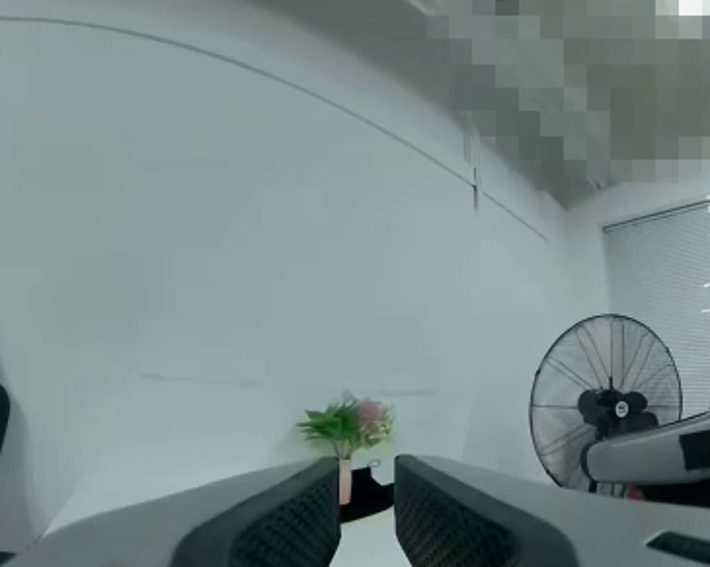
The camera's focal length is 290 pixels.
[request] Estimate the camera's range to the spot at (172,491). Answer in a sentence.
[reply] The spot at (172,491) has a depth from the camera of 57.9 cm.
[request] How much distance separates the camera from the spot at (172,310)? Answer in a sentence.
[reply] The spot at (172,310) appears at a camera distance of 69.8 cm.
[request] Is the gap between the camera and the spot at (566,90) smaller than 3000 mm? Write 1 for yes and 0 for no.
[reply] 1
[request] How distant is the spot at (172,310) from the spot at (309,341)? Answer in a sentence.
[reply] Going straight from the spot at (309,341) to the spot at (172,310) covers 40.0 cm.
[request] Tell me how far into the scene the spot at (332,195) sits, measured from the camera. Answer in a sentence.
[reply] The camera is separated from the spot at (332,195) by 104.0 cm.
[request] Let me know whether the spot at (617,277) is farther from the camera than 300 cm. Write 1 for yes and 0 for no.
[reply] 0
